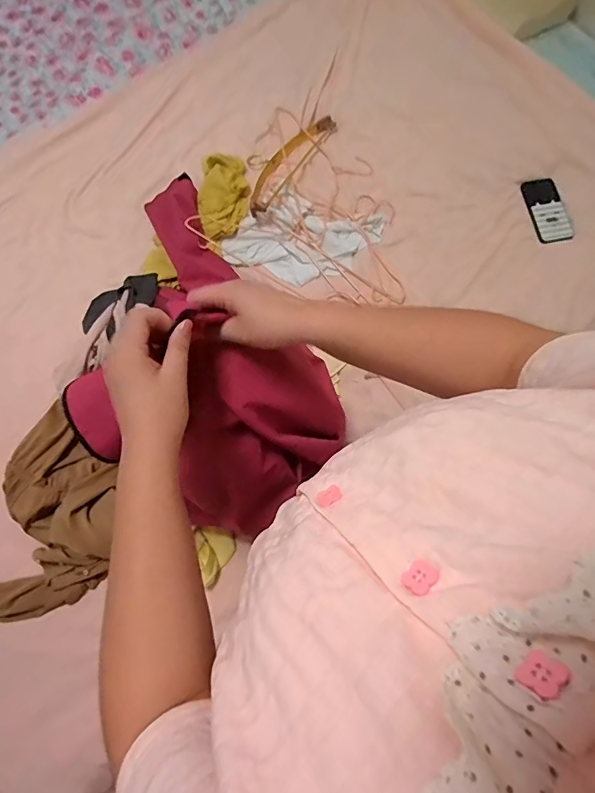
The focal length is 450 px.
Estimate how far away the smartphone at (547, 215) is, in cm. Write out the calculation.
Opposite edges: (536, 179), (559, 242)
Physical size across the view: about 15.3 cm
Apparent size = sqrt((559 - 536)^2 + (242 - 179)^2) = 67 px
Depth = focal length * physical size / apparent size = 450 * 15.3 / 67 = 102.8 cm
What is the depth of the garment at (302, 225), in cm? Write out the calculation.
Opposite edges: (222, 251), (385, 220)
Physical size across the view: about 36.3 cm
Apparent size = sqrt((385 - 222)^2 + (251 - 220)^2) = 166 px
Depth = focal length * physical size / apparent size = 450 * 36.3 / 166 = 98.4 cm
